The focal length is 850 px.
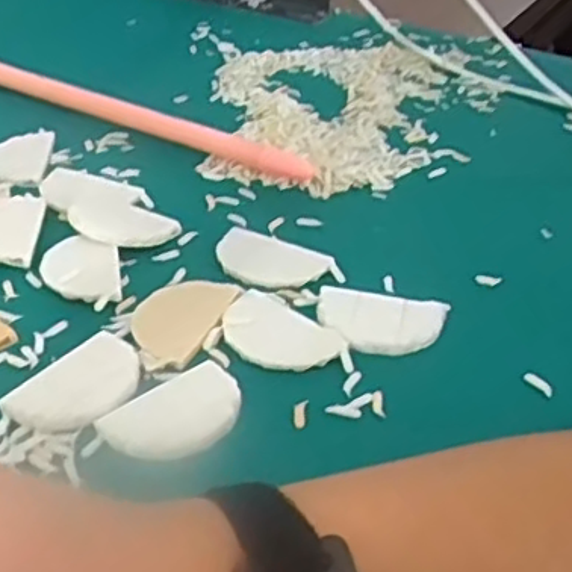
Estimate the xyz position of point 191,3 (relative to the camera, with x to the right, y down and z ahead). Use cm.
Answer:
(-9.5, -28.3, 86.6)

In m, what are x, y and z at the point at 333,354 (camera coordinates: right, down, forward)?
(0.024, 0.035, 0.429)

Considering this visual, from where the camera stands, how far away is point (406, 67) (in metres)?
0.73

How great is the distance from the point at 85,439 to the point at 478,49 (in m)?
0.54

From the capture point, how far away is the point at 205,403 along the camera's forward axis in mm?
402

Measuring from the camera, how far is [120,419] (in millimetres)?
392

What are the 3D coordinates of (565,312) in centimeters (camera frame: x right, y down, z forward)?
(16.1, 1.5, 49.0)

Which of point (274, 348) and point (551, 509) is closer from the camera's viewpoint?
point (551, 509)

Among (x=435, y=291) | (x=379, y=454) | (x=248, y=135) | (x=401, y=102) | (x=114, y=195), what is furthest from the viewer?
(x=401, y=102)

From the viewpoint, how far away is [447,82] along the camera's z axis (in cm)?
71.3

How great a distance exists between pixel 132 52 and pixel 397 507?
59.9 centimetres

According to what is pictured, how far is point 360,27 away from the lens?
792 mm

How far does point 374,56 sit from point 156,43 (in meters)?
0.20

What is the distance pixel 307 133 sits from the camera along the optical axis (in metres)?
0.62

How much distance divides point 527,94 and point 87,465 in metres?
0.48

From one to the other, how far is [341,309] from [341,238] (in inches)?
2.87

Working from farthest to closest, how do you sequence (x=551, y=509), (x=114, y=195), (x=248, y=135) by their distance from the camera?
1. (x=248, y=135)
2. (x=114, y=195)
3. (x=551, y=509)

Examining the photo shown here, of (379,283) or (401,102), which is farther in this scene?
(401,102)

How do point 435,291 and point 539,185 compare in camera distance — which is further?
point 539,185

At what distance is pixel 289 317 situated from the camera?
455mm

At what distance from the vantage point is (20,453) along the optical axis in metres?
0.37

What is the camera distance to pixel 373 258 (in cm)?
50.5

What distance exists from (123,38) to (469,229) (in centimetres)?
41.3
